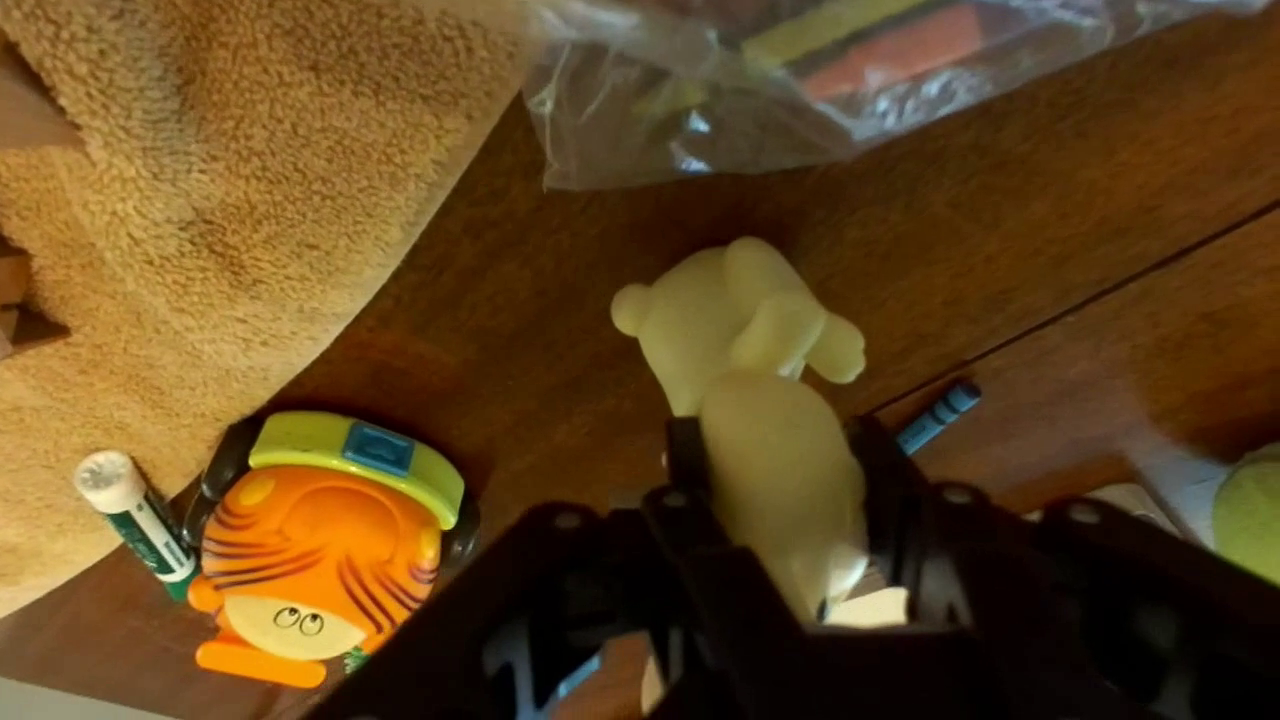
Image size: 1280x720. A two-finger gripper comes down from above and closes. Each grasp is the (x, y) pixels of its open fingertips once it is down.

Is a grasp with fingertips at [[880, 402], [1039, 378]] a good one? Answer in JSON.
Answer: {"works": false, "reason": "slips"}

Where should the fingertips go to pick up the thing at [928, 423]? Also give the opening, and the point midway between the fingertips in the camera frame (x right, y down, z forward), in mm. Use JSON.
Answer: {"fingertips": [[903, 382], [981, 422]], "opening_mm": 35, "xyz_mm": [96, 12, 235]}

